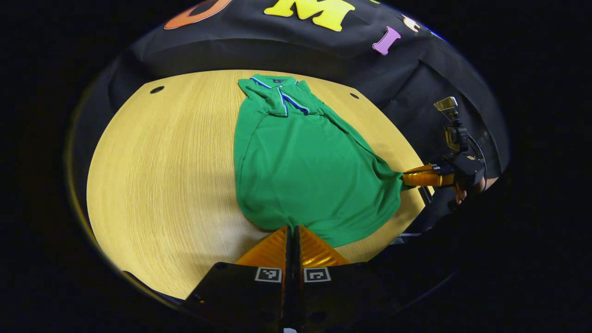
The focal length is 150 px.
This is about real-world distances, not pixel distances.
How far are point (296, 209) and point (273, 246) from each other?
88mm

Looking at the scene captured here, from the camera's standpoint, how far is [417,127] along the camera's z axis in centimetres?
68.7

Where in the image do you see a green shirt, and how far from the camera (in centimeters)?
[305,171], 23.1 centimeters

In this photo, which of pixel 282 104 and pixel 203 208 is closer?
pixel 203 208

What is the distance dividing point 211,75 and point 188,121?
327 millimetres

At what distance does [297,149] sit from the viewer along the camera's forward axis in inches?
9.86

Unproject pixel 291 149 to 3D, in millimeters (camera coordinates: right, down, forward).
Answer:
(-5, -39, 247)

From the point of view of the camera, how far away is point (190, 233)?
129 millimetres

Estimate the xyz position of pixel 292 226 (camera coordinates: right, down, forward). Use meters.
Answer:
(-0.003, 0.075, 0.160)

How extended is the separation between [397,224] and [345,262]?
0.240 metres

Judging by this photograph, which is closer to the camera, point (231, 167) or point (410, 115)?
point (231, 167)

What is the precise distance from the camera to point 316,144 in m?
0.274

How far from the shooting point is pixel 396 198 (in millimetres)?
237

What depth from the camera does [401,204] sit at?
0.872ft

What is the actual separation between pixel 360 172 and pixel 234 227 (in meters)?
0.242

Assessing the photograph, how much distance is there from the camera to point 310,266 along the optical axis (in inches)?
3.08

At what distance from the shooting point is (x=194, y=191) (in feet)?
0.527

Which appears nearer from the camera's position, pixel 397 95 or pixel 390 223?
pixel 390 223
